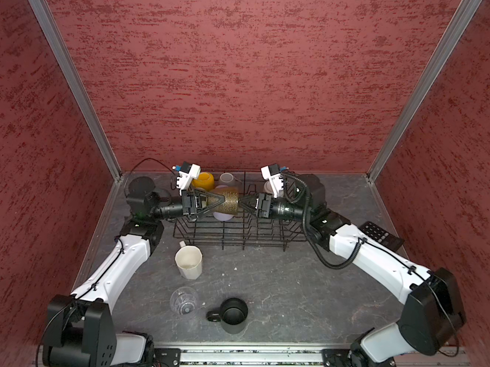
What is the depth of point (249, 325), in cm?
82.5
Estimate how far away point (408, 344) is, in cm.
48.5
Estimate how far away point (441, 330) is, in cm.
44.1
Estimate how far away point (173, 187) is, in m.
0.698
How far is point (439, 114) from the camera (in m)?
0.890
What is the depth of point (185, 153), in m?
1.185
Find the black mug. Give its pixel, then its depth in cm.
(232, 314), 83.4 cm
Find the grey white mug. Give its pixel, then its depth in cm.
(227, 177), 105.1 cm
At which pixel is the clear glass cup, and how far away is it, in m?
(184, 301), 0.862 m
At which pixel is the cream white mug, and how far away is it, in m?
(188, 259), 0.902 m
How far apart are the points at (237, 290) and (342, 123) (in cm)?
75.9
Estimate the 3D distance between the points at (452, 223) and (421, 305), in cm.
55.9
